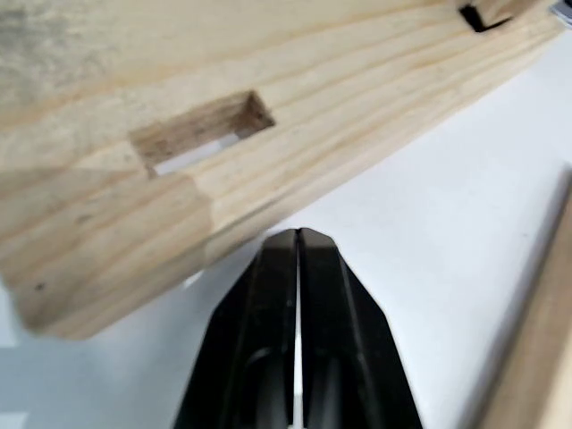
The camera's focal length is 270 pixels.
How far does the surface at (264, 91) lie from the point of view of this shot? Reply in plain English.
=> 9 centimeters, roughly.
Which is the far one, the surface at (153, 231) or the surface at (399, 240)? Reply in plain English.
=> The farther one is the surface at (399, 240).
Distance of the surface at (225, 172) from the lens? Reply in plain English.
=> Looks like 8 centimeters.
